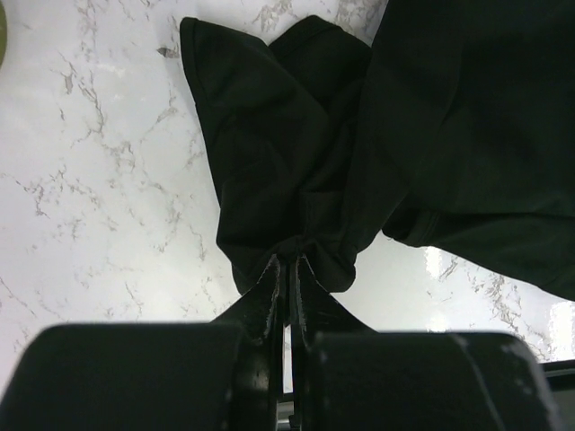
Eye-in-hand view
Operator: Tell me the distance from the camera to the spot at x=168, y=97. Use inches.
Robot: That's 9.0 inches.
Operator: The spot at x=398, y=284: less than 5 inches from camera? Write 1 for yes and 0 for no.
Robot: 0
Operator: If you stretched a string from the spot at x=398, y=284 straight to the spot at x=395, y=245, how long would it be? Use inches.
Robot: I'd say 1.3 inches.
Operator: closer one? the spot at x=0, y=296 / the spot at x=316, y=102
Robot: Looks like the spot at x=316, y=102.
Operator: What's the distance to the spot at x=104, y=266 from the camera position? Use inches.
Robot: The depth is 10.7 inches.
Operator: I'd like to know which is nearer the camera: the spot at x=326, y=180 or the spot at x=395, y=245.
Robot: Going with the spot at x=326, y=180.
